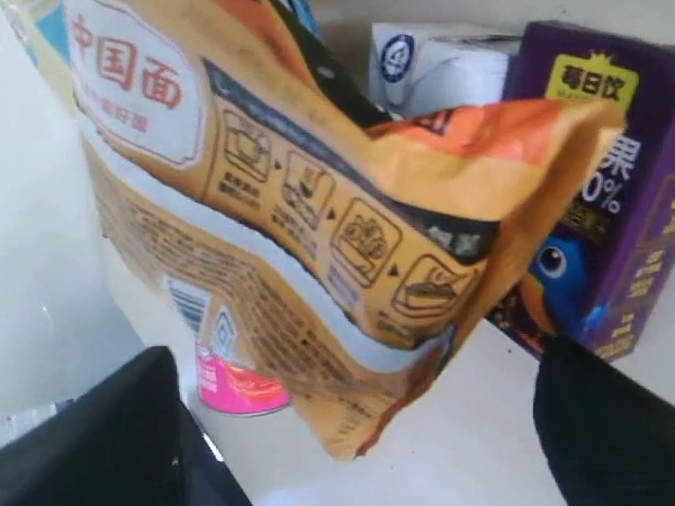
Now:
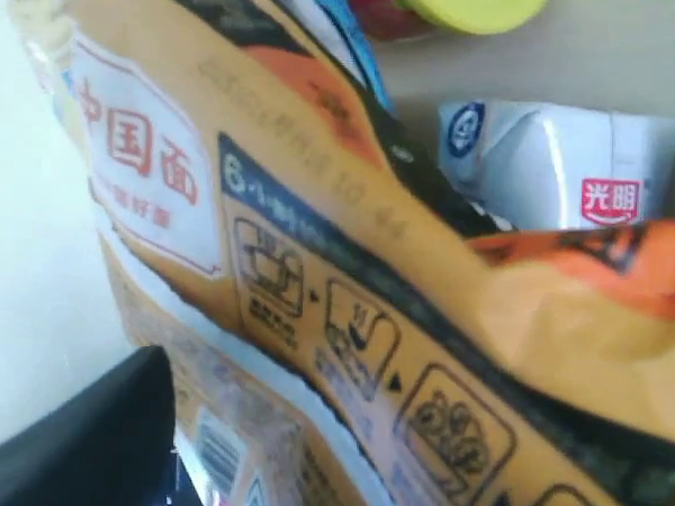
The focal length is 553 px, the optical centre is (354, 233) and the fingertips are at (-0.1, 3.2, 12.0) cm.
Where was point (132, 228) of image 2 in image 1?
[114, 131]
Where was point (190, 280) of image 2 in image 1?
[164, 169]
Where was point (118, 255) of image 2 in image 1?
[101, 154]
